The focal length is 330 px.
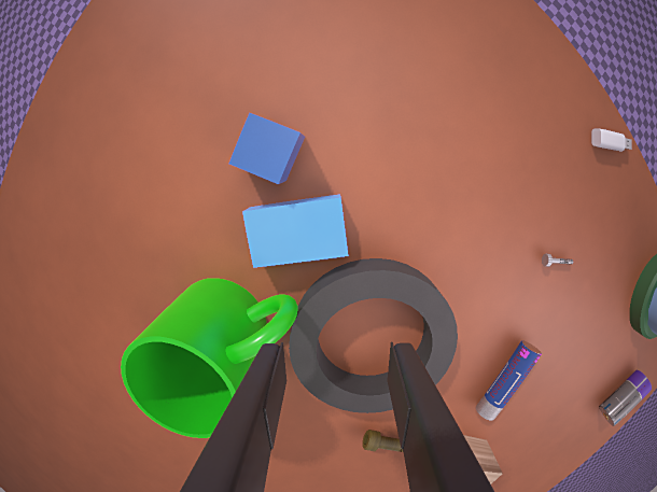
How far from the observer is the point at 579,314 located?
223 mm

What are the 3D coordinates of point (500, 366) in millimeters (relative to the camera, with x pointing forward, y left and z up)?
(235, -142, -100)

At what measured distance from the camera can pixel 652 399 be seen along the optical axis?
117.7 centimetres

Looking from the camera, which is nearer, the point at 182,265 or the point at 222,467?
the point at 222,467

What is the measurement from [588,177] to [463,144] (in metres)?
0.113

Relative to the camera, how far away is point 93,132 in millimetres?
191

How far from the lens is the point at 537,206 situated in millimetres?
201

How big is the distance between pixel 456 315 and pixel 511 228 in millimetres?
74

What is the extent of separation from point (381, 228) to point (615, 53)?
136.6cm

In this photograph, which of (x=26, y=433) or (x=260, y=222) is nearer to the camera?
(x=260, y=222)

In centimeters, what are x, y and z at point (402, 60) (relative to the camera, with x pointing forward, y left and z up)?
(18.0, -4.6, 11.5)

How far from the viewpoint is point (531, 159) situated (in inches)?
7.59

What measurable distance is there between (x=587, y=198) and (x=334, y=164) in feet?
0.643

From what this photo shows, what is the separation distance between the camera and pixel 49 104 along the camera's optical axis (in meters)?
0.184

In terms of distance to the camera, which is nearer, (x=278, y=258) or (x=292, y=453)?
(x=278, y=258)

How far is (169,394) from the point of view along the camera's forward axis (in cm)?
17.7

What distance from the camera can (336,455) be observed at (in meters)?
0.262
